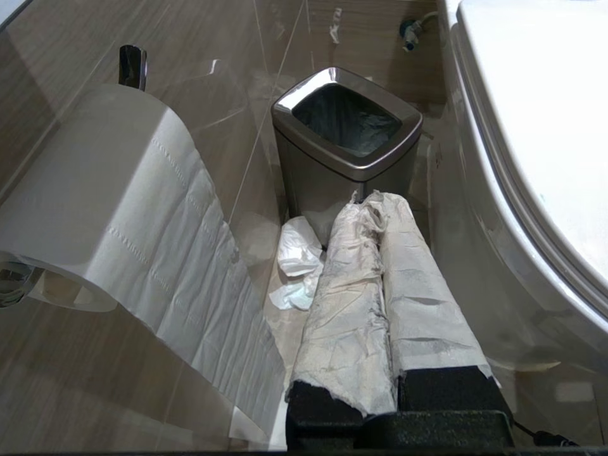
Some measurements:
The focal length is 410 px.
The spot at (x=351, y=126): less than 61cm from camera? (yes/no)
No
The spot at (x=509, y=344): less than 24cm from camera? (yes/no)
No
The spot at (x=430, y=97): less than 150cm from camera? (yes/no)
Yes
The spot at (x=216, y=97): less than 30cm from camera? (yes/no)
No
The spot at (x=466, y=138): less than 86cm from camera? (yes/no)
Yes
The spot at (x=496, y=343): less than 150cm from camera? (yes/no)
Yes
